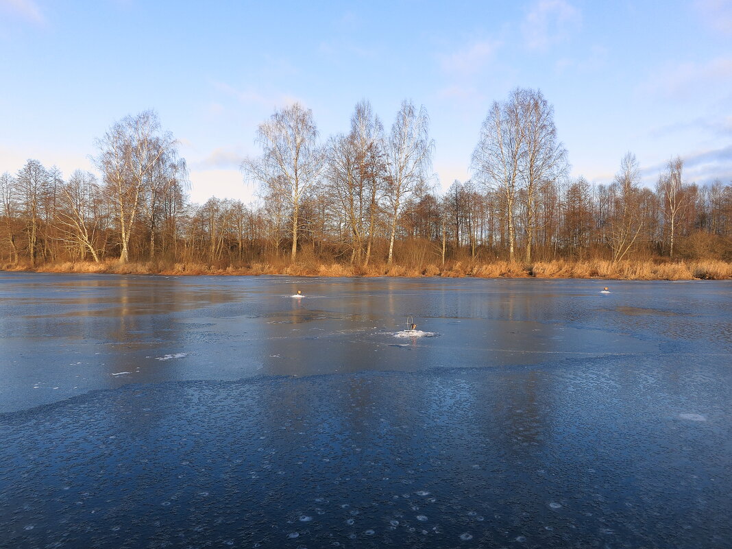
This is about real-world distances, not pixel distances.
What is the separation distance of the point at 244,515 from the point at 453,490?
3.42 ft

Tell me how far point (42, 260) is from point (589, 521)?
55.0 metres

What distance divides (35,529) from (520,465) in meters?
2.44

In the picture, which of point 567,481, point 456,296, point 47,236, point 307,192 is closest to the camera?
point 567,481

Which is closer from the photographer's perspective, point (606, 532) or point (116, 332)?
point (606, 532)

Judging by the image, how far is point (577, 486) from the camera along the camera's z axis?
2529 mm

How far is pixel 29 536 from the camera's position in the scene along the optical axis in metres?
2.08

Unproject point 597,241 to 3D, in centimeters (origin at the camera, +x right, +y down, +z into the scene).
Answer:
(2732, -389, 5703)

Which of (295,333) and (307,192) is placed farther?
(307,192)

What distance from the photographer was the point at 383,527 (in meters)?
2.16

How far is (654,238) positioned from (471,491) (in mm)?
67418

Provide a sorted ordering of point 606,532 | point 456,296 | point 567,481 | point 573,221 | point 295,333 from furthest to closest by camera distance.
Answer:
point 573,221 > point 456,296 > point 295,333 > point 567,481 > point 606,532

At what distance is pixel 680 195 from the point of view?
5888 cm

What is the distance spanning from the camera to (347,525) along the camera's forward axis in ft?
7.14

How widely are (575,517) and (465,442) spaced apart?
95 cm

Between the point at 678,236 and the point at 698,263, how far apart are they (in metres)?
30.4

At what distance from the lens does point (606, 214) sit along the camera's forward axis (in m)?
70.1

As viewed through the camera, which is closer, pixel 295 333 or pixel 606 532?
pixel 606 532

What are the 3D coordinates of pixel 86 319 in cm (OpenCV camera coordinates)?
(-550, 89, 949)

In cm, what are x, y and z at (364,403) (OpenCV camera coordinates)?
(-1, 106, 398)

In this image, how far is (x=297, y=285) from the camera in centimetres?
2072

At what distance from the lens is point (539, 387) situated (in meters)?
4.50

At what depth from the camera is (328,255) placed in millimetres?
33469
